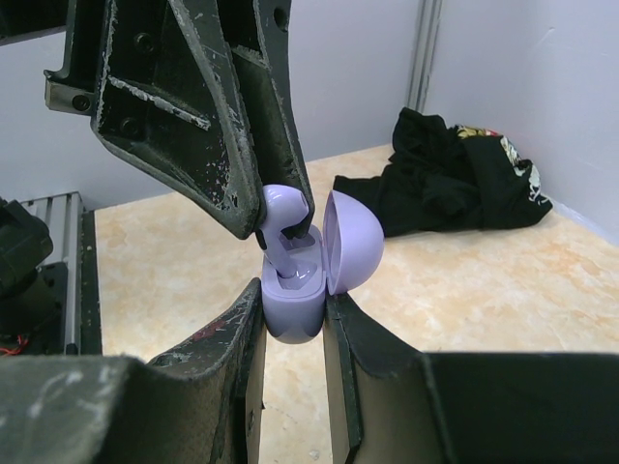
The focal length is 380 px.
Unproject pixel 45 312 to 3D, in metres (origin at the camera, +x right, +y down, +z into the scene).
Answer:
(-0.305, 0.090, 0.434)

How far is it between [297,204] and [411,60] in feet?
2.744

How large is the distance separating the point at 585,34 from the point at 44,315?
808mm

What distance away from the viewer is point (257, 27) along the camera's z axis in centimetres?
12.9

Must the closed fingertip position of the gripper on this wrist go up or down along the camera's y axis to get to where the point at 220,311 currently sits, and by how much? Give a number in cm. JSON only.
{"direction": "down", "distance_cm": 7.4}

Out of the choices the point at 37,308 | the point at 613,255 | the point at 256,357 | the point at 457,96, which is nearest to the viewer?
the point at 256,357

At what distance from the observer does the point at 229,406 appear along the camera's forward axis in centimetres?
6.9

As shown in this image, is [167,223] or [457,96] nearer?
[167,223]

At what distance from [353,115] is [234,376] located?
2.720ft

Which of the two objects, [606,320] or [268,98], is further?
[606,320]

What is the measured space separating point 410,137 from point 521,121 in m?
0.197

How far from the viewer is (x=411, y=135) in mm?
757

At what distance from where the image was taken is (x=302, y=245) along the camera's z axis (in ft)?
0.431

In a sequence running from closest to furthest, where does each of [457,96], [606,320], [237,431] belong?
[237,431]
[606,320]
[457,96]

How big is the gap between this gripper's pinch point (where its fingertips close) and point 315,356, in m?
0.287

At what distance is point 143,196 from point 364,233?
72.1 cm

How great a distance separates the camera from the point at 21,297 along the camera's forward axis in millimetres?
401

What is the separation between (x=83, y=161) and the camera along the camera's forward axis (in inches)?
26.12

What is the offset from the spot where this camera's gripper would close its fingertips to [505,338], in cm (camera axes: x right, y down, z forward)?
(22.8, 9.8, 28.1)

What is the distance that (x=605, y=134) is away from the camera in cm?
55.2

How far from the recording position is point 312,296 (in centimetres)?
11.4

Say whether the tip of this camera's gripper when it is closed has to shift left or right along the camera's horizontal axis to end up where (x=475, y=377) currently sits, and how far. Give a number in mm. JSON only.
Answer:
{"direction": "right", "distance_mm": 18}

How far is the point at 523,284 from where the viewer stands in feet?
1.635

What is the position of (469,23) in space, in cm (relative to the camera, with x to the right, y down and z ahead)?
(30.6, -40.4, 71.6)

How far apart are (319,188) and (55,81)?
57.2cm

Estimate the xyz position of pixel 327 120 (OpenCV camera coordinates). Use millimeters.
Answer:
(39, -249, 822)

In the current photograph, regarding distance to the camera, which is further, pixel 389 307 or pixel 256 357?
pixel 389 307
